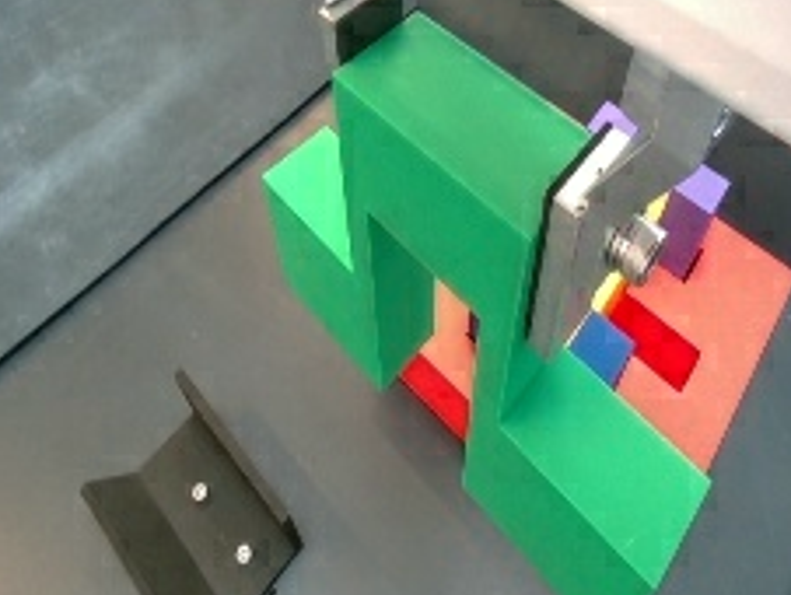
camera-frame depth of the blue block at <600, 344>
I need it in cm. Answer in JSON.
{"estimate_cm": 32.2}
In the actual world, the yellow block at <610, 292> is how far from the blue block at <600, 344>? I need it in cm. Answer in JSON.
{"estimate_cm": 5.9}
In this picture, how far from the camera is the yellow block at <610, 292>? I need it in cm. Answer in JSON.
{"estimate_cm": 37.0}
